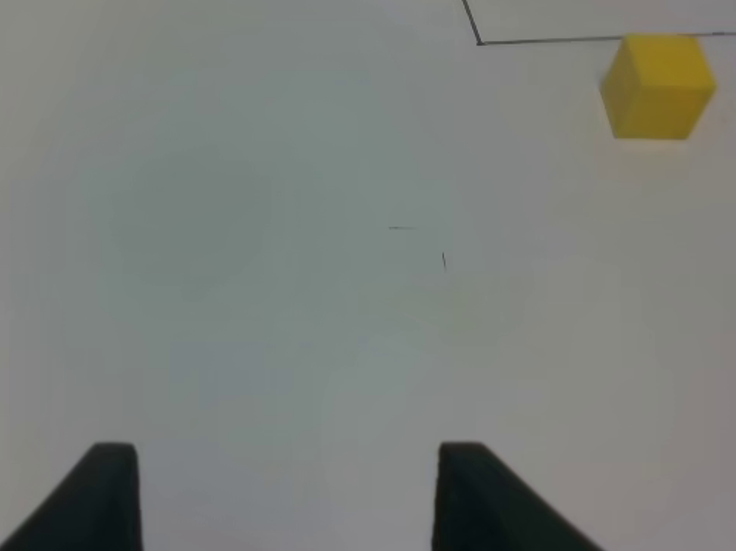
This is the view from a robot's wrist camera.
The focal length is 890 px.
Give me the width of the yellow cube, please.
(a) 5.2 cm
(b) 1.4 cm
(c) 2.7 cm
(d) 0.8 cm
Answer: (a)
